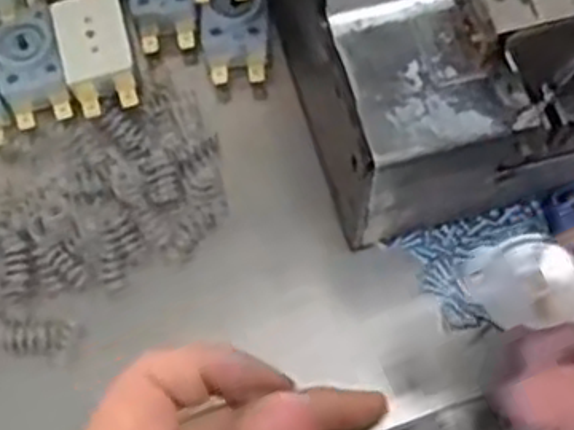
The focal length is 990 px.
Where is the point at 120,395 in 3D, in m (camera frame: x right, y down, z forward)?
(-0.045, 0.049, 0.269)

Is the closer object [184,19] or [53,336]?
[53,336]

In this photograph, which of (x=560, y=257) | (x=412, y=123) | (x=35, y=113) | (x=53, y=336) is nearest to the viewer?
(x=560, y=257)

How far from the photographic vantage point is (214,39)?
0.392m

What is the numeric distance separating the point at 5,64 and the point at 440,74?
0.176 meters

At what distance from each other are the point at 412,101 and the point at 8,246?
0.163 meters

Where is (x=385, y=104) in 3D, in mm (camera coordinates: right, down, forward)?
(30, -34, 307)

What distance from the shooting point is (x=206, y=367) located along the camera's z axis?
278mm

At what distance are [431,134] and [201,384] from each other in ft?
0.335

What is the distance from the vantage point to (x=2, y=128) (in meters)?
0.388

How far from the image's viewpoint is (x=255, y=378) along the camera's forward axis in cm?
28.0

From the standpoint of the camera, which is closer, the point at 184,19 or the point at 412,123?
the point at 412,123

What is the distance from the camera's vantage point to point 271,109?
40.9 centimetres

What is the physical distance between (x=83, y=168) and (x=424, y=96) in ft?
0.479

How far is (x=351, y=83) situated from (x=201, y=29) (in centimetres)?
10.4

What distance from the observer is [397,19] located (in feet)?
1.044

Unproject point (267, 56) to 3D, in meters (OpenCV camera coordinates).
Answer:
(-0.008, -0.065, 0.407)

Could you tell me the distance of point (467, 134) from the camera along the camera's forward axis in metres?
0.303

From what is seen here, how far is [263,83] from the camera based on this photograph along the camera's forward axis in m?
0.406

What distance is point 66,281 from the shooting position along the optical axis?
0.365 meters

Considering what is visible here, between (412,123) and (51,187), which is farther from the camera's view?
(51,187)

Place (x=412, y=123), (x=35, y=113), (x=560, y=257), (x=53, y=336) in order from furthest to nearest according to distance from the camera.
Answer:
(x=35, y=113) > (x=53, y=336) > (x=412, y=123) > (x=560, y=257)

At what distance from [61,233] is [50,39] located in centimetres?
7.7
